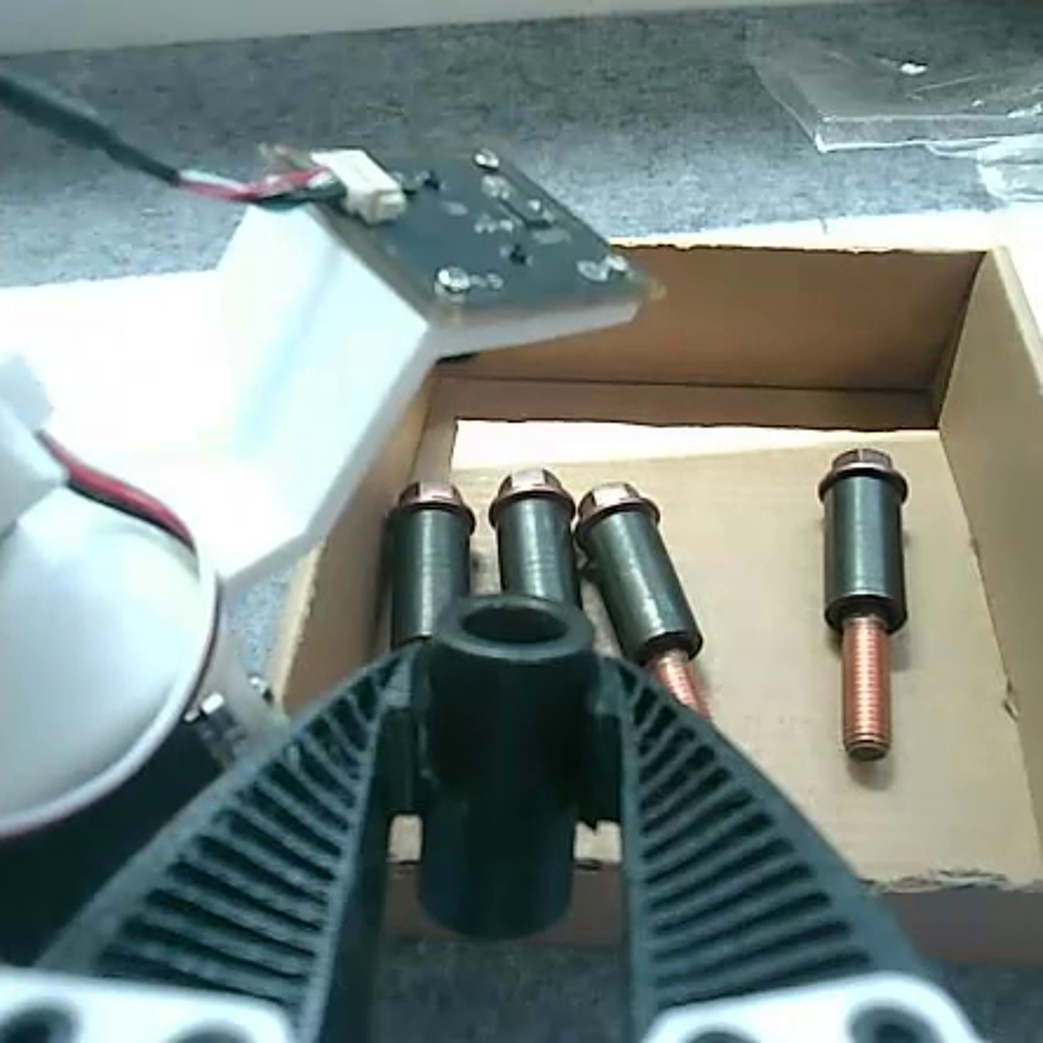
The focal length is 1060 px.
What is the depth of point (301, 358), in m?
0.132
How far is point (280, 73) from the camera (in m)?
0.408
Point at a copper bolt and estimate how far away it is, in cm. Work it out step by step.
Location: (867, 644)
Edge pixels: (865, 614), (865, 759)
Span in pixels = 759 - 614 = 145 px
Physical span ~ 3.2 cm
Distance = focal length * physical span / span in pixels = 1060 * 3.2 / 145 = 23.4 cm
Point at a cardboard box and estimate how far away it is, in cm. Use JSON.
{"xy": [1034, 825], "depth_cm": 21.5}
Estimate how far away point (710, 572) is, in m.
0.254
